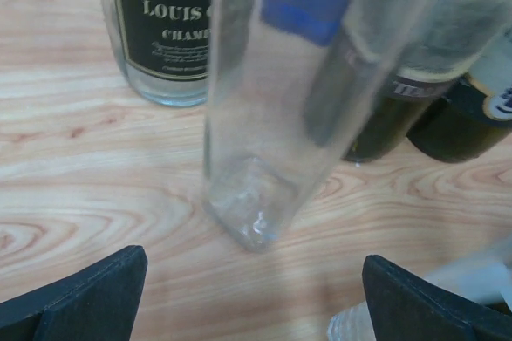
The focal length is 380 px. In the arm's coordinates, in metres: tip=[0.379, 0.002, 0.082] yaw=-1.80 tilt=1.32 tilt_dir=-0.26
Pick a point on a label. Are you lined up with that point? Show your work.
Label: at (166, 32)
Going straight down, the gripper lands at: (237, 299)
Offset right in the picture ≈ -0.049 m
Offset up in the picture ≈ 0.119 m
Picture right, in the arm's axes = (cos(yaw), sin(yaw)) = (cos(-1.80), sin(-1.80)) = (-0.227, -0.974)
Picture up, in the arm's axes = (-sin(yaw), cos(yaw)) = (0.974, -0.227)
Move = offset right × picture right + offset up × picture up = -0.049 × (-0.227, -0.974) + 0.119 × (0.974, -0.227) = (0.127, 0.021) m
New position = tip + move = (0.379, 0.002) + (0.127, 0.021) = (0.506, 0.023) m
Length of the move = √(0.127² + 0.021²) = 0.129 m
Lined up (within 0.02 m)? 0.129 ≥ 0.02, so no
